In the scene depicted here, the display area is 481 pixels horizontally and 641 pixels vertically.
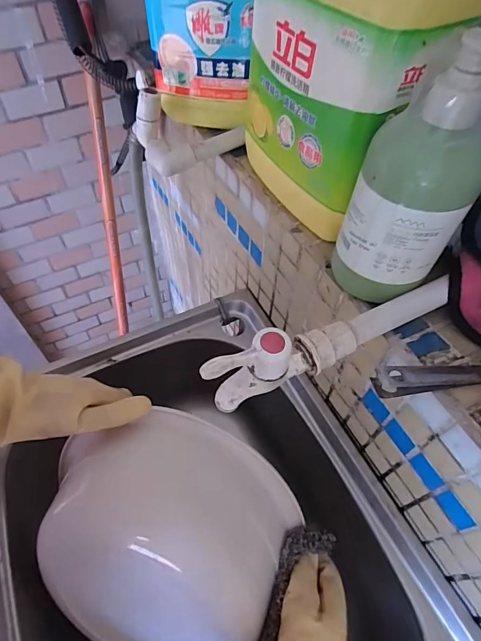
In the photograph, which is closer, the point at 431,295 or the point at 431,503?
the point at 431,295

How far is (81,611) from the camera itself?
1.223ft

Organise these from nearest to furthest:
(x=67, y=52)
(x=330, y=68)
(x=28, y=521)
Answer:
(x=330, y=68) → (x=28, y=521) → (x=67, y=52)

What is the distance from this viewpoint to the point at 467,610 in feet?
1.20

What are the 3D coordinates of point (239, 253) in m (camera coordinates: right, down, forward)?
(-0.009, -0.091, 0.547)

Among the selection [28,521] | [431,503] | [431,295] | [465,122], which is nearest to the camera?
[465,122]

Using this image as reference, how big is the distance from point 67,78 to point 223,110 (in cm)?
34.4

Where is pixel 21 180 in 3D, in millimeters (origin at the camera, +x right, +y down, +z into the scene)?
(-426, -266, 704)

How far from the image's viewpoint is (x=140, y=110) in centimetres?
44.3

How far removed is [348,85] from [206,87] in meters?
0.23

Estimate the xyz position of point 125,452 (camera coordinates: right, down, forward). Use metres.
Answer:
(-0.119, 0.132, 0.377)

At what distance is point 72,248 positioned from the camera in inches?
34.12

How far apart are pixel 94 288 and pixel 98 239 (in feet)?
0.54

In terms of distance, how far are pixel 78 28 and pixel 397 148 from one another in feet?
1.75

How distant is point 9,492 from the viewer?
50.8 centimetres

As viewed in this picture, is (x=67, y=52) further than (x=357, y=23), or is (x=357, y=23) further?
(x=67, y=52)

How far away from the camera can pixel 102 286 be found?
3.255ft

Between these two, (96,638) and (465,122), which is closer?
(465,122)

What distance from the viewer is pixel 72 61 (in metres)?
0.60

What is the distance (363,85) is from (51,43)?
548 millimetres

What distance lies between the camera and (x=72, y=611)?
375 mm

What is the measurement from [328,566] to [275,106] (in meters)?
0.44

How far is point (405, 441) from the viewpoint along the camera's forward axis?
1.170 ft
